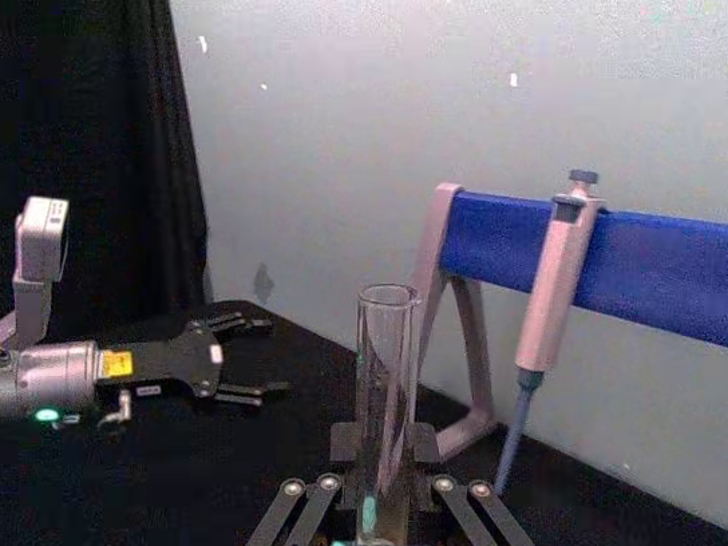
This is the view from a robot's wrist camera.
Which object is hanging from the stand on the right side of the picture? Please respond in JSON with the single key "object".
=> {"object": "pipette"}
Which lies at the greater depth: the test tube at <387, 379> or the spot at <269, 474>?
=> The spot at <269, 474>.
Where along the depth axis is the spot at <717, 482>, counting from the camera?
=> 43.4 centimetres.
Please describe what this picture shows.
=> The picture shows a clear glass tube between the jaws of a gripper in the foreground, with a pipette hanging on a blue-barred stand to the right and another robotic arm with a black gripper to the left.
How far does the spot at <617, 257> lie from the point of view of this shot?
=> 34.2 centimetres.
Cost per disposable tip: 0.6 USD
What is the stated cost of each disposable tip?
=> The stated cost of each disposable tip is 0.6 USD.
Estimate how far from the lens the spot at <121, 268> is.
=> 102.9 centimetres.
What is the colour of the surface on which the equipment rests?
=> The equipment rests on a black surface.
